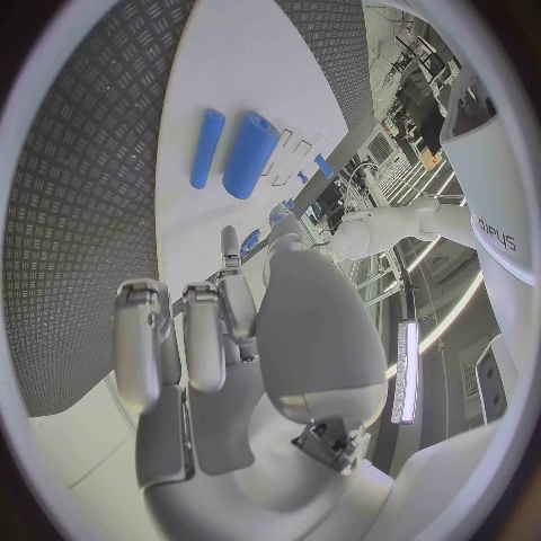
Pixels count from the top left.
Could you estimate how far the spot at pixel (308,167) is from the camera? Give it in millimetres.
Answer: ~291 mm.
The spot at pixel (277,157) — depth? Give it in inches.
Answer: ~6.4 in.
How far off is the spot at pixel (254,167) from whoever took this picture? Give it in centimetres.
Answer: ~11.5 cm.
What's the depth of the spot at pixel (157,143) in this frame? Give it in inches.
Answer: ~2.9 in.
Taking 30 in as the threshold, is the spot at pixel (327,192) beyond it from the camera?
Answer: Yes.
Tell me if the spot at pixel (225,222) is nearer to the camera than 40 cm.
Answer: Yes.
